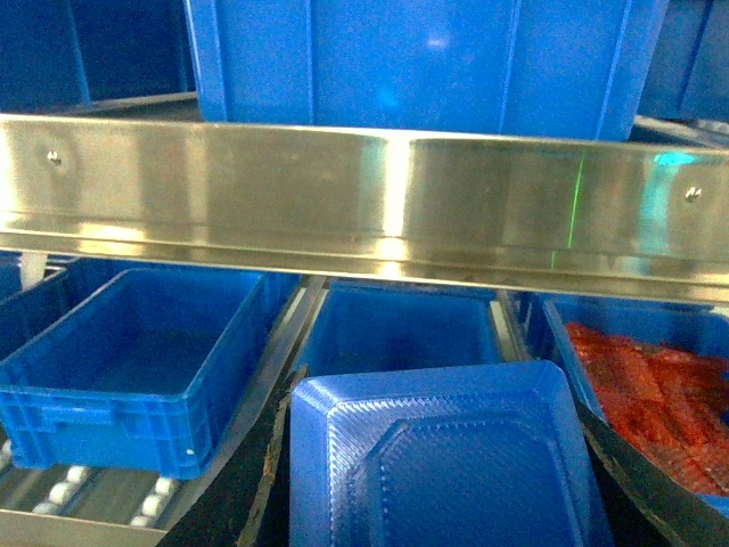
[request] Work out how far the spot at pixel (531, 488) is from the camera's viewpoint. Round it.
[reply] Seen from the camera, the spot at pixel (531, 488) lies at a depth of 6cm.
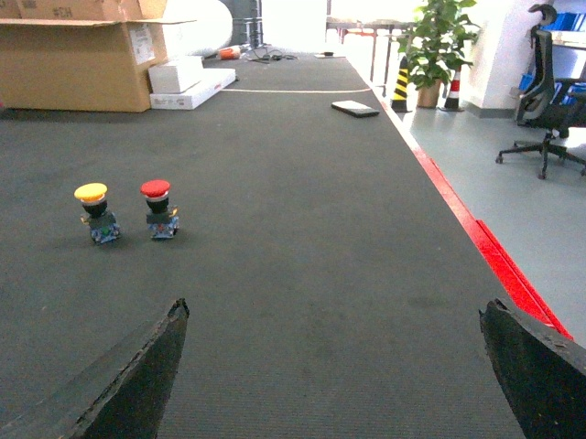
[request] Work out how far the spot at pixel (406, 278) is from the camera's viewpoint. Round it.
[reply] Seen from the camera, the spot at pixel (406, 278) lies at a depth of 45cm.
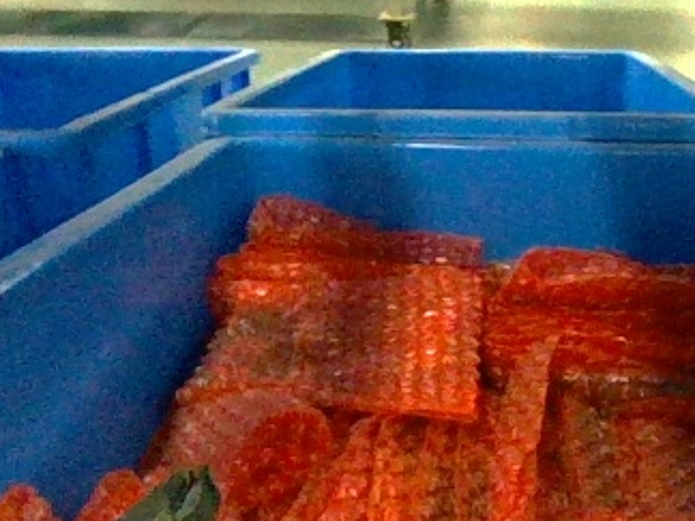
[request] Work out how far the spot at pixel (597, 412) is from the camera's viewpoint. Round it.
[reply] Seen from the camera, the spot at pixel (597, 412) lies at a depth of 39cm.
